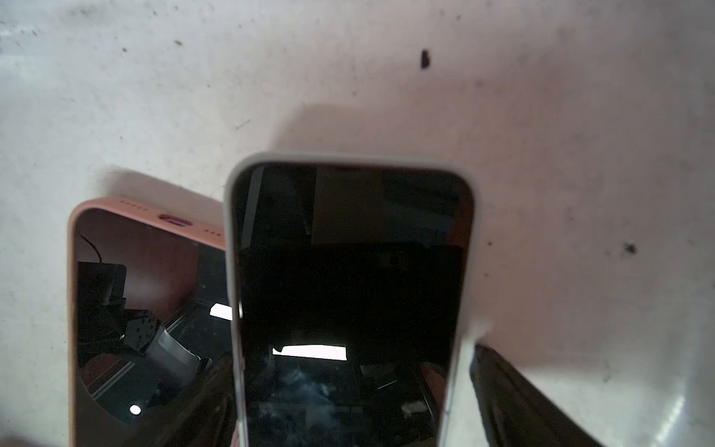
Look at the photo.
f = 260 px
Q: which is nearer, the surface at (403, 26) or the surface at (94, 185)
Tell me briefly.
A: The nearer one is the surface at (403, 26).
Q: Estimate the distance from the camera to the surface at (262, 365). Tell me briefly.
A: 3.5 in.
Q: What is the depth value of the surface at (491, 167)? Tell me briefly.
A: The camera is 3.2 in from the surface at (491, 167).
Q: The surface at (94, 185) from the surface at (108, 208), distance? Tell me briefly.
A: Looks like 0.6 in.
Q: Looking at this photo, what's the depth of the surface at (263, 354)? Tell me briefly.
A: The surface at (263, 354) sits about 3.5 in away.
Q: For the log: distance between the surface at (403, 26) and the surface at (262, 365)? Tell me briefly.
A: I get 4.3 in.
